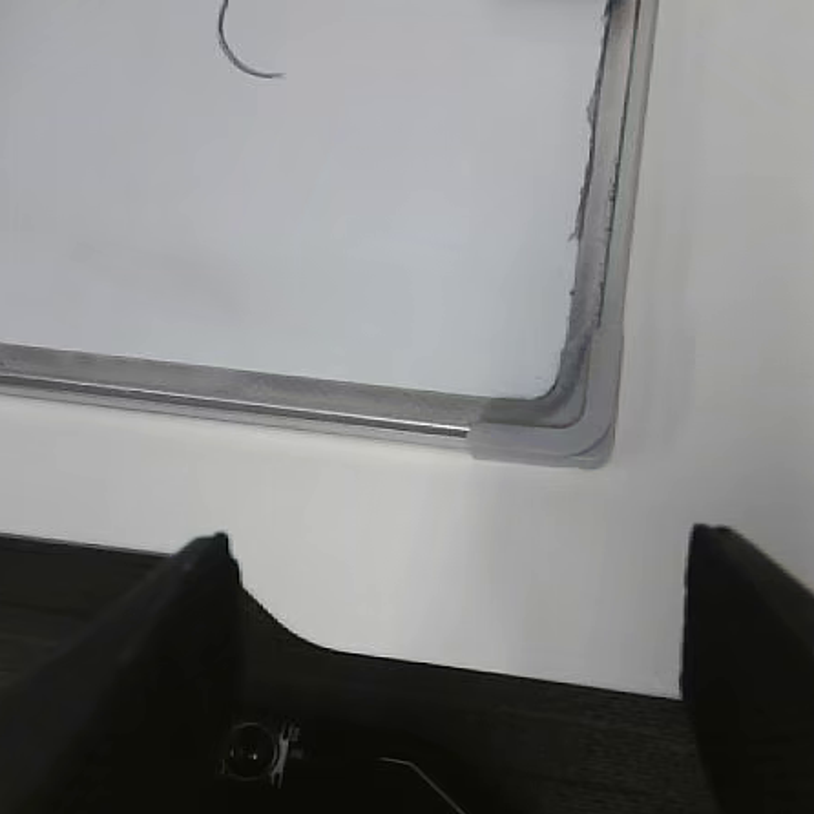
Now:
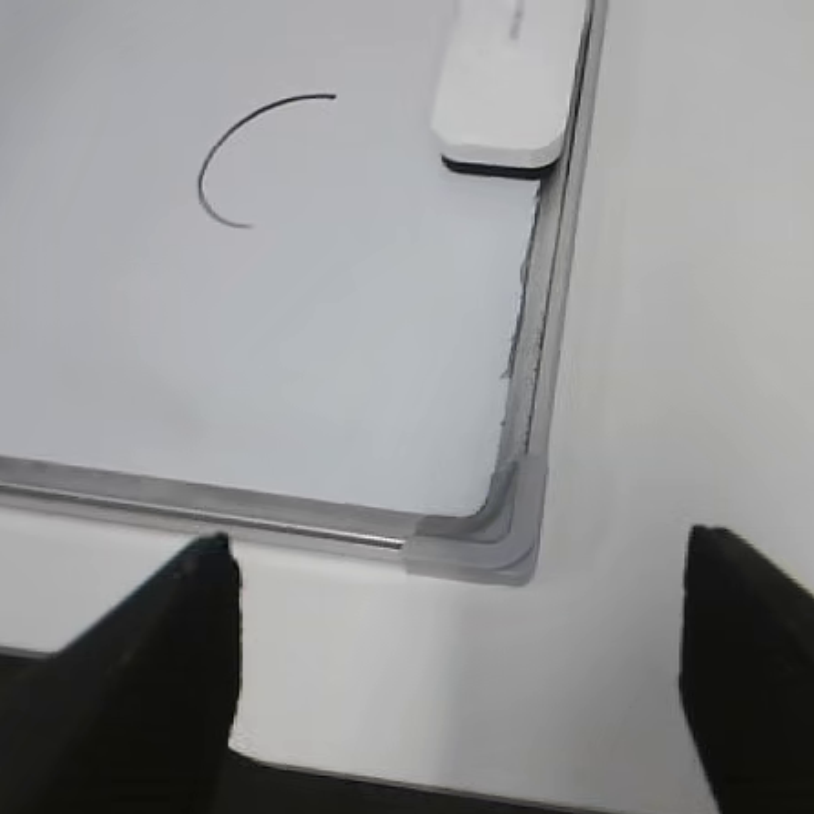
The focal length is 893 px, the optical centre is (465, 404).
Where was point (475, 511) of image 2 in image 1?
[545, 392]
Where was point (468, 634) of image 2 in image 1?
[540, 523]
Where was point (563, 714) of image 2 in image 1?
[644, 605]
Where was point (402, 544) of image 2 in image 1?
[466, 431]
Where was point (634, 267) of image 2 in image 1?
[721, 95]
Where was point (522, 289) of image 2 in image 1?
[591, 131]
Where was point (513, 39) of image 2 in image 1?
out of view
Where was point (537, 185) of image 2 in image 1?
[606, 2]
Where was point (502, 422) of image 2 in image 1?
[571, 290]
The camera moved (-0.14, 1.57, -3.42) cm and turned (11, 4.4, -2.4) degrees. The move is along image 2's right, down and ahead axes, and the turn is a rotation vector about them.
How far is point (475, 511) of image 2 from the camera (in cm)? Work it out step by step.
Match in image 1: (545, 392)
Lens distortion: small
Without the rotation = (545, 392) rotated by (-11, -4.4, 2.4) degrees = (474, 567)
Parallax in y = 567 - 511 = 56 px
Pixels from centre = 567 - 404 = 163 px
Depth = (focal length * move down - pixels from centre * move ahead) / parallax = (893 * 1.57 - 163 * (-3.42)) / 56 = (1402.01 - (-557.46)) / 56 = 1959.47 / 56 = 35.0 cm
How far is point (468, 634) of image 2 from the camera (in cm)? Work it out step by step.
Match in image 1: (540, 523)
Lens distortion: small
Without the rotation = (540, 523) rotated by (-11, -4.4, 2.4) degrees = (464, 705)
Parallax in y = 705 - 634 = 71 px
Pixels from centre = 705 - 404 = 301 px
Depth = (focal length * move down - pixels from centre * move ahead) / parallax = (893 * 1.57 - 301 * (-3.42)) / 71 = (1402.01 - (-1029.42)) / 71 = 2431.43 / 71 = 34.2 cm
